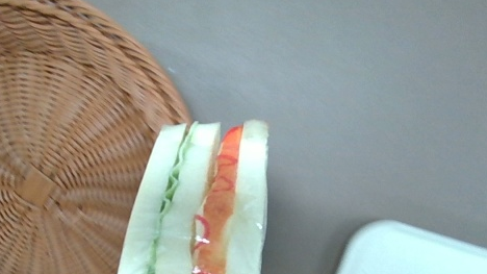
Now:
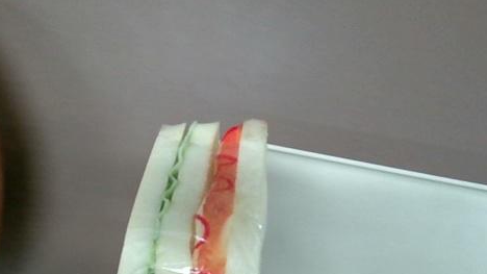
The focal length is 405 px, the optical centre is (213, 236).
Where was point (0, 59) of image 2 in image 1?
hidden
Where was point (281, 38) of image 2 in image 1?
[443, 143]
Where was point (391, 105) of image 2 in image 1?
out of view
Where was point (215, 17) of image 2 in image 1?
[391, 119]
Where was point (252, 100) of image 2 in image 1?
[408, 189]
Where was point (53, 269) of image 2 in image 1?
out of view
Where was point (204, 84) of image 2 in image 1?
[370, 172]
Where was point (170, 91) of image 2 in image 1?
[340, 173]
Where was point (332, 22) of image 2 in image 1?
out of view
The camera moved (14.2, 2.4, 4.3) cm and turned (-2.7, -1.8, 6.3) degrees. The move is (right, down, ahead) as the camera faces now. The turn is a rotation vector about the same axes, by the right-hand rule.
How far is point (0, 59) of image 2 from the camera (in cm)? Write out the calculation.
Same point in image 1: hidden, so can't triangulate
Depth by eye ≈ 29.1 cm
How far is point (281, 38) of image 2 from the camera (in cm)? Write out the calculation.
Same point in image 1: (443, 143)
Lens distortion: small
Corrected for the turn = (443, 143) rotated by (2.7, 1.8, -6.3) degrees = (450, 94)
Parallax in x = 450 - 281 = 169 px
Pixels from centre = 450 - 213 = 237 px
Depth = (focal length * move right - pixels from centre * move ahead) / parallax = (405 * 14.2 - 237 * 4.3) / 169 = (5751 - 1019.1) / 169 = 4731.9 / 169 = 28.0 cm
